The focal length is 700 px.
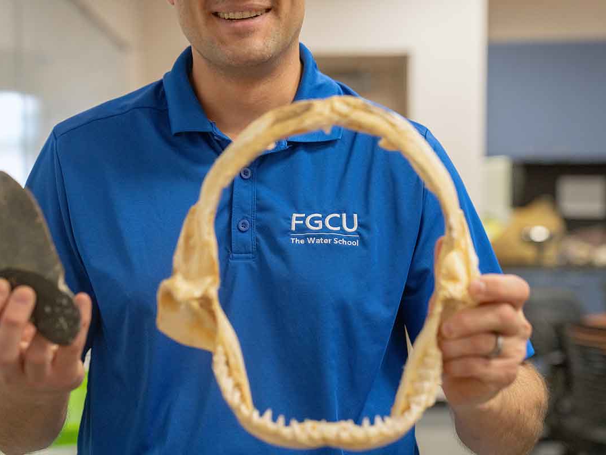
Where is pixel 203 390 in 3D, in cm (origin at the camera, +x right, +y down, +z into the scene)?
(-16, 25, 109)

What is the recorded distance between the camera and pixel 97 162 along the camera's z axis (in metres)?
1.17

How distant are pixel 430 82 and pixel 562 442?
2084 mm

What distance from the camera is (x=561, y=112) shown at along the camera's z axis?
5472 millimetres

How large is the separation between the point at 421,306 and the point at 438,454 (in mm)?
2849

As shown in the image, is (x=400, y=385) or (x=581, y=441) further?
(x=581, y=441)

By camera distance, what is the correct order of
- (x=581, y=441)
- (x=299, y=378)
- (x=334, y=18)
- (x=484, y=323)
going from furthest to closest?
(x=334, y=18), (x=581, y=441), (x=299, y=378), (x=484, y=323)

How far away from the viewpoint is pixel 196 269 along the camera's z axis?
0.84 meters

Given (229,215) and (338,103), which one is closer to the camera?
(338,103)

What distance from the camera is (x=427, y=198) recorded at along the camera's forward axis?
118cm

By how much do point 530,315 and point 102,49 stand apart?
2.65 metres

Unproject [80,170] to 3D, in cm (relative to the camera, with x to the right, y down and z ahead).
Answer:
(-37, -9, 117)

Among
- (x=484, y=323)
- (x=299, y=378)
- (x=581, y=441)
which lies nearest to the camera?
(x=484, y=323)

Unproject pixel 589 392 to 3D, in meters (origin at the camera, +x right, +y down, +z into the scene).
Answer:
(1.29, 0.75, 3.20)

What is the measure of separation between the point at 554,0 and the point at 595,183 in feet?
5.20

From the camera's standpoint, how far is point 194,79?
126cm

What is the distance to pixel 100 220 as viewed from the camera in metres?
1.13

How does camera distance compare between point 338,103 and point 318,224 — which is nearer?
point 338,103

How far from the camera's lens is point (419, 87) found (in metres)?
4.14

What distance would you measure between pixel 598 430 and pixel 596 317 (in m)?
0.97

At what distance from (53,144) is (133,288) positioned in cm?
31

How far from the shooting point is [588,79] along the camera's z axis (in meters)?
5.44

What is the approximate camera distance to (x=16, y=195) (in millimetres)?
776
